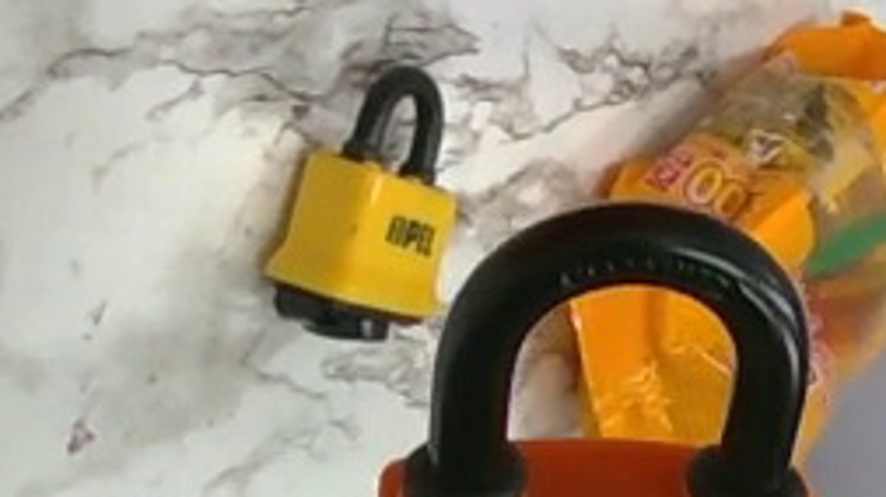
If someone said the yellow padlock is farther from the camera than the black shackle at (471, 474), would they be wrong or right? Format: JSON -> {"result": "right"}
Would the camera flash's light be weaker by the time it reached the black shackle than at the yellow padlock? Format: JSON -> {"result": "no"}
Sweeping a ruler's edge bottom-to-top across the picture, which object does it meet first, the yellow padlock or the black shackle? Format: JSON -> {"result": "the black shackle"}
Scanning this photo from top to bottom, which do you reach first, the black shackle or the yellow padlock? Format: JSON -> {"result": "the yellow padlock"}
